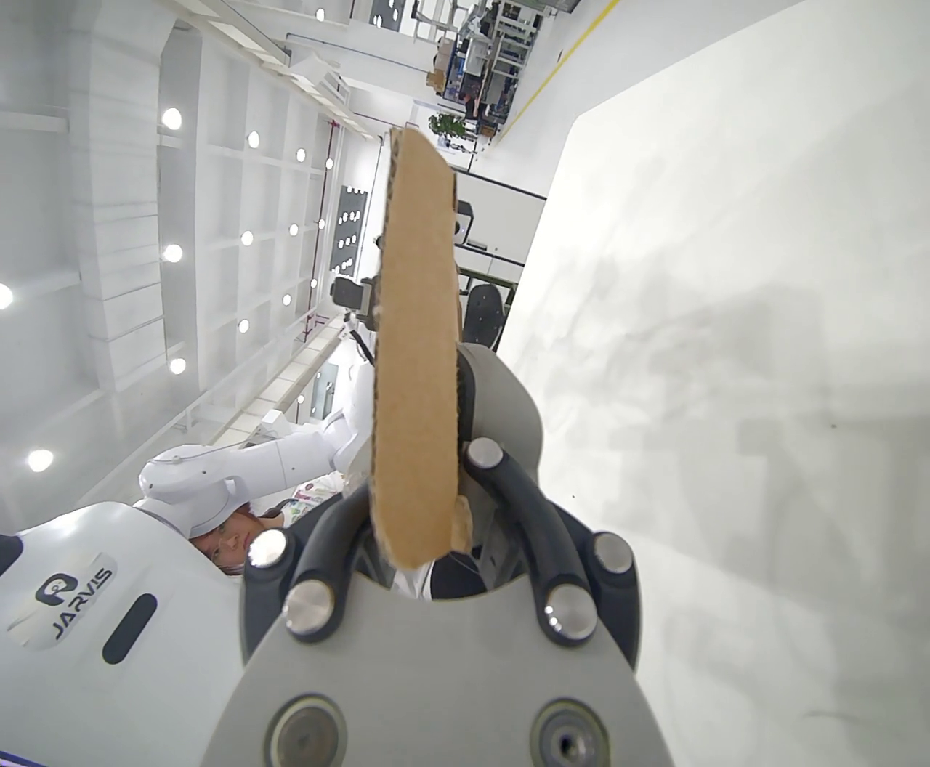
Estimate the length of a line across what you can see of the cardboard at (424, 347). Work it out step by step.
Physical size ≈ 2.0 cm
Edge pixels: (376, 350), (456, 346)
Apparent size = √((456 − 376)² + (350 − 346)²) = 80 px
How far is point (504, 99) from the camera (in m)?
4.711
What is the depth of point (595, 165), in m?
0.429
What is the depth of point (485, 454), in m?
0.086
